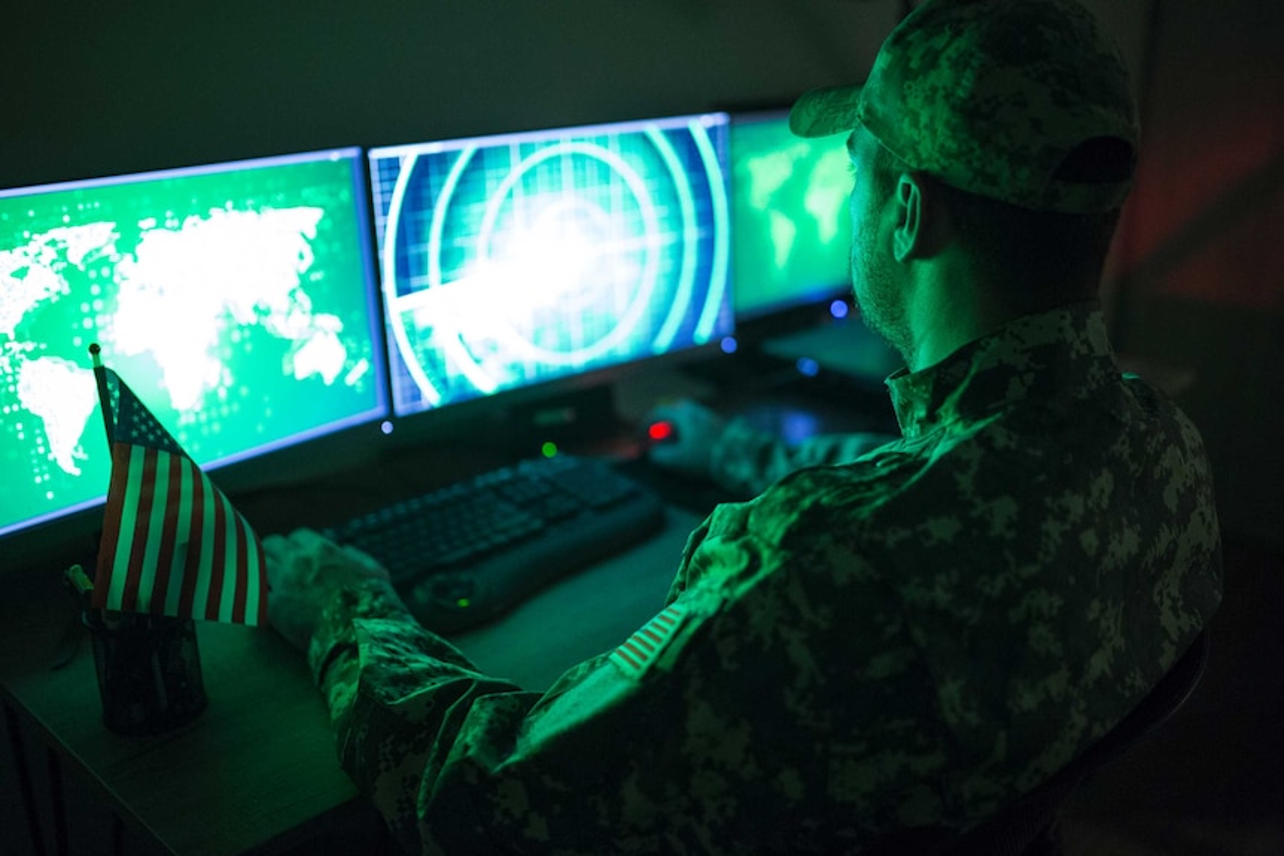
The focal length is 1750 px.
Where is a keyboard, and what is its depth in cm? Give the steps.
Location: (502, 535)
Edge pixels: (335, 541), (657, 499)
Apparent span = sqrt((657 - 335)^2 + (541 - 499)^2) = 325 px
Physical span: about 38.7 cm
Depth = focal length * physical span / apparent span = 1750 * 38.7 / 325 = 208.4 cm
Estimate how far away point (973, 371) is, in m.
1.618
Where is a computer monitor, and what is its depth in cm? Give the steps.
Location: (548, 253)
Edge pixels: (385, 298), (727, 206)
Apparent span = sqrt((727 - 385)^2 + (298 - 206)^2) = 354 px
Physical span: about 47.1 cm
Depth = focal length * physical span / apparent span = 1750 * 47.1 / 354 = 232.8 cm
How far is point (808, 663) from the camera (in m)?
1.501
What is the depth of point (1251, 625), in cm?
323.1
